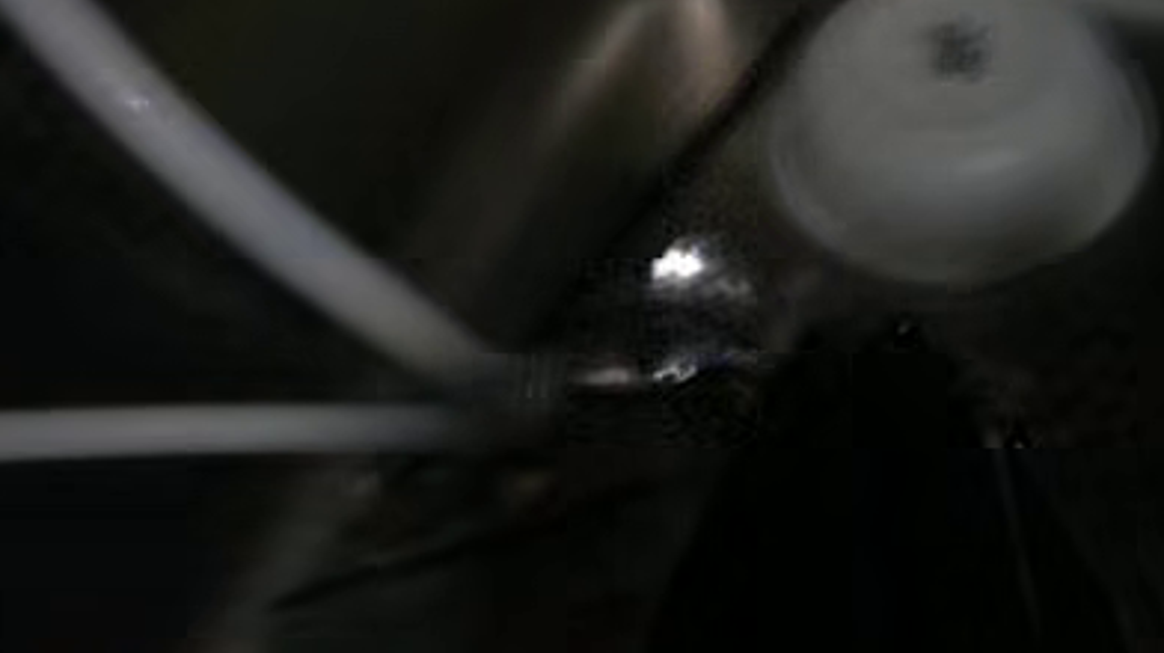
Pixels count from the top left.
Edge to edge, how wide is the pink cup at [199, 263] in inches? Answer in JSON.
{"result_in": null}
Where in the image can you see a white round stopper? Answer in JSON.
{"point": [960, 129]}
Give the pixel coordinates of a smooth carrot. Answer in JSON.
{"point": null}
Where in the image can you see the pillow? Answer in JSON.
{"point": null}
